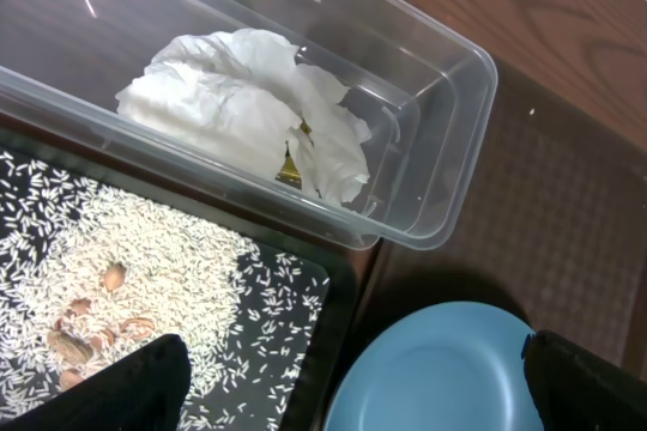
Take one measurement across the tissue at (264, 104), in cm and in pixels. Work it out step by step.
Physical span ≈ 13.7 cm
Endpoints: (157, 54), (360, 150)
Span in the image = √((360 − 157)² + (150 − 54)²) = 225 px
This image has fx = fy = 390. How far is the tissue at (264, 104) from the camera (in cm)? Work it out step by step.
Distance = focal length × physical span ÷ span in the image = 390 × 13.7 ÷ 225 = 23.7 cm
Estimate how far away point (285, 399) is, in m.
0.284
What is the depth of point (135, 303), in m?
0.256
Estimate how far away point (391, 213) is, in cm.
30.2
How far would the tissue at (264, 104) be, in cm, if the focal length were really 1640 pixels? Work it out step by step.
Distance = focal length × physical span ÷ span in the image = 1640 × 13.7 ÷ 225 = 99.9 cm
